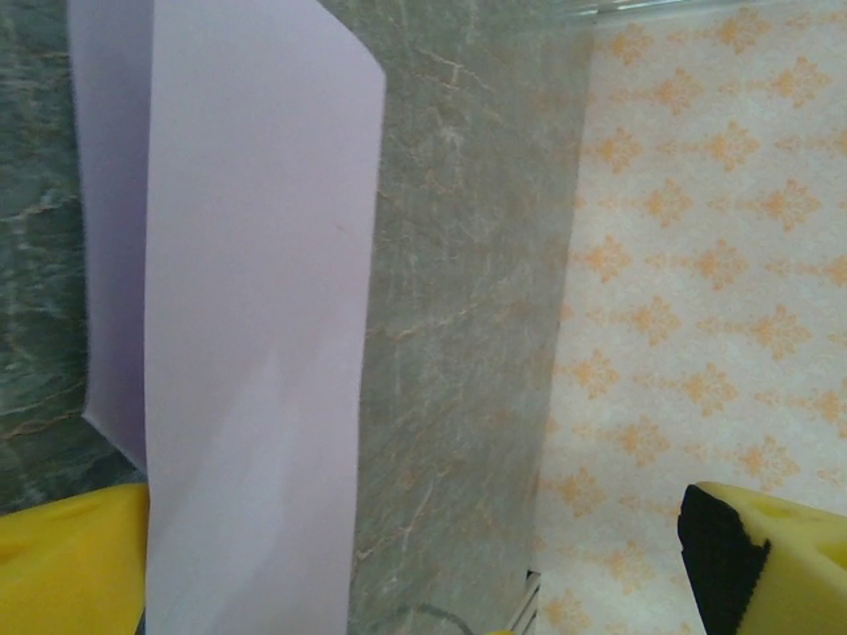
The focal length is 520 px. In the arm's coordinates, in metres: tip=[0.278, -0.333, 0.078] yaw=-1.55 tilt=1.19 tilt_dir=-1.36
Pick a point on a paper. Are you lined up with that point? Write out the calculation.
Paper: pixel (252, 331)
Where the gripper would land if it went straight down: (232, 463)
Offset right in the image ≈ 0.013 m
Offset up in the image ≈ 0.025 m
Image right, in the arm's axes = (cos(yaw), sin(yaw)) = (cos(-1.55), sin(-1.55)) = (0.021, -1.000)
Image up, in the arm's axes = (-sin(yaw), cos(yaw)) = (1.000, 0.021)
Move = offset right × image right + offset up × image up = 0.013 × (0.021, -1.000) + 0.025 × (1.000, 0.021) = (0.025, -0.012) m
Target = tip + move = (0.278, -0.333) + (0.025, -0.012) = (0.303, -0.345) m
Distance to move = √(0.025² + (-0.012)²) = 0.028 m
Lined up (within 0.02 m)? 0.028 ≥ 0.02, so no
